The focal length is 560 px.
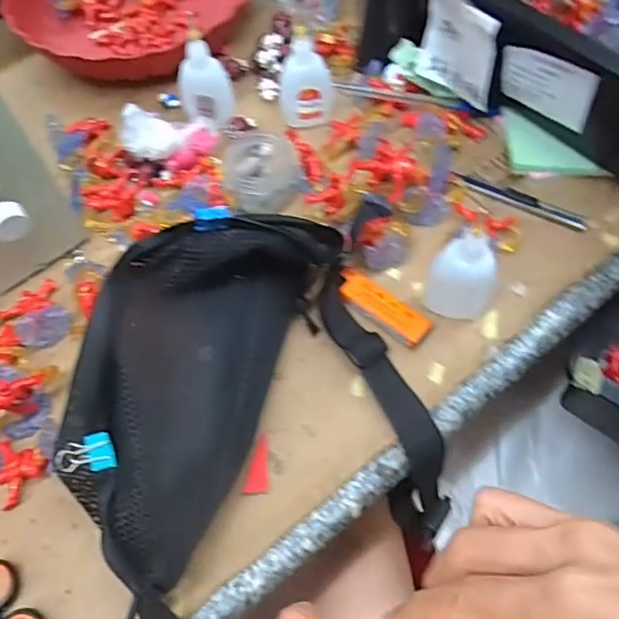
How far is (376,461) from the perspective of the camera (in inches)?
14.71

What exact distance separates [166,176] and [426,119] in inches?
9.07

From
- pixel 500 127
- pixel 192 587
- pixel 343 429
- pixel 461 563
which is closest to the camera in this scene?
pixel 461 563

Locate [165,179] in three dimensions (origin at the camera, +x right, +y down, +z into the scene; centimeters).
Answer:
(-12.5, -11.3, 48.7)

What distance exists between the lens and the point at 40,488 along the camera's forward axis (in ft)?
1.19

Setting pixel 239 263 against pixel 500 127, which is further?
pixel 500 127

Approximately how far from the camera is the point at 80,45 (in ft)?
1.83

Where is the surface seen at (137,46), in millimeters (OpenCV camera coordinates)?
(-176, -269, 575)

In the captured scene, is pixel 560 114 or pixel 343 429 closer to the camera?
pixel 343 429

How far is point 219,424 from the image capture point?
323 mm

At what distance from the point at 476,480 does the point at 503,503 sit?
1.224 ft

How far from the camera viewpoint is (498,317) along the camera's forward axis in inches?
16.27

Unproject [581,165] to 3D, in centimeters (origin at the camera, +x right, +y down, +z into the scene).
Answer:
(21.6, -11.4, 45.4)

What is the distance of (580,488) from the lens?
1.981 ft

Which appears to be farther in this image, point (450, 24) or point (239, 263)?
point (450, 24)

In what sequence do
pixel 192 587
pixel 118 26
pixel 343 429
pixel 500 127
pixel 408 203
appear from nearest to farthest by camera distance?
1. pixel 192 587
2. pixel 343 429
3. pixel 408 203
4. pixel 500 127
5. pixel 118 26

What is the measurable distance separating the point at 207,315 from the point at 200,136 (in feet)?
0.69

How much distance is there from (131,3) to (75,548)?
0.55 m

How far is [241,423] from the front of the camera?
33.7cm

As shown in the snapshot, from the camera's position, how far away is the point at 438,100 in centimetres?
52.0

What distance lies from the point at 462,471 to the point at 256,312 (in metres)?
0.36

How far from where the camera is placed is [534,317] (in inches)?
16.58

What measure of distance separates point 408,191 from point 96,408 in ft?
0.90
